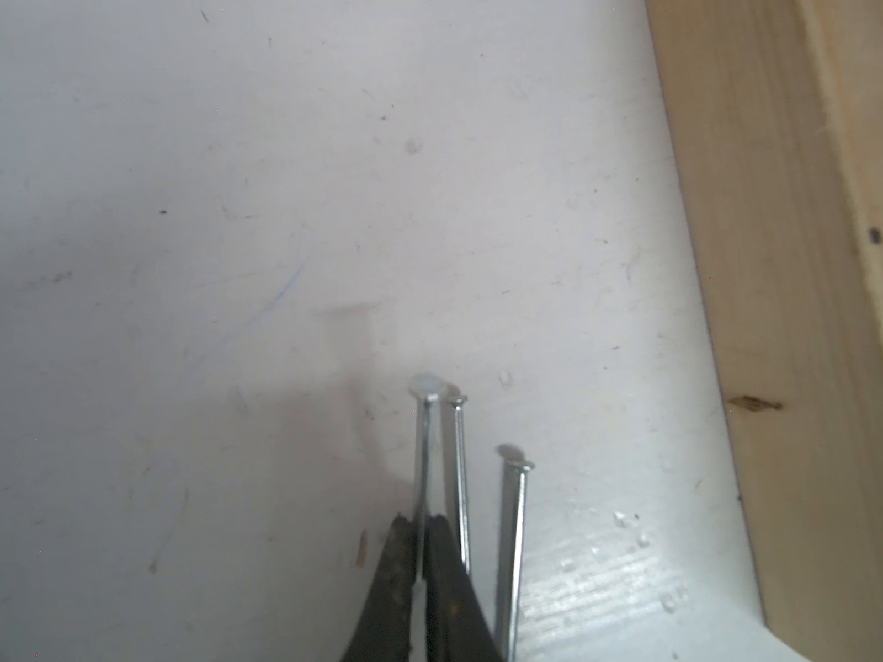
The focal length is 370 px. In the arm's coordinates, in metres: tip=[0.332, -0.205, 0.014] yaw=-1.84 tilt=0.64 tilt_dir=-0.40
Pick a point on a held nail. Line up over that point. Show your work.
Held nail: at (423, 447)
Where the gripper would land: (416, 529)
Offset right in the image ~ 0.002 m
Offset up in the image ~ 0.019 m
Image right, in the arm's axes = (cos(yaw), sin(yaw)) = (cos(-1.84), sin(-1.84)) = (-0.266, -0.964)
Image up, in the arm's axes = (-sin(yaw), cos(yaw)) = (0.964, -0.266)
Move = offset right * image right + offset up * image up = 0.002 * (-0.266, -0.964) + 0.019 * (0.964, -0.266) = (0.018, -0.007) m
Target = tip + move = (0.332, -0.205) + (0.018, -0.007) = (0.350, -0.212) m
Length of the move = sqrt(0.018**2 + (-0.007)**2) = 0.019 m
Lined up before the move (within 0.02 m)? 0.019 < 0.02, so yes
